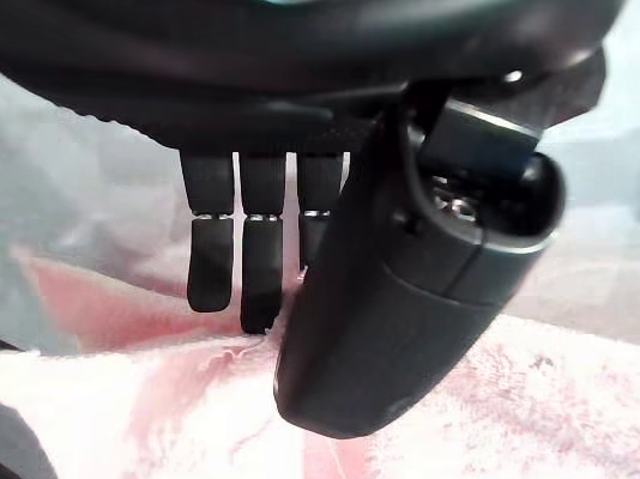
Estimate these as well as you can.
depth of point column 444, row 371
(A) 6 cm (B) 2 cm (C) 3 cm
A
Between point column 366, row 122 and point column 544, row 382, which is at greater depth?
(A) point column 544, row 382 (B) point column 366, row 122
A
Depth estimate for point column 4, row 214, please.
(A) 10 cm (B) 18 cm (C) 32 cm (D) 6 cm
C
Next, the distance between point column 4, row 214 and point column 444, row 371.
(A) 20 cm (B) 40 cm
B
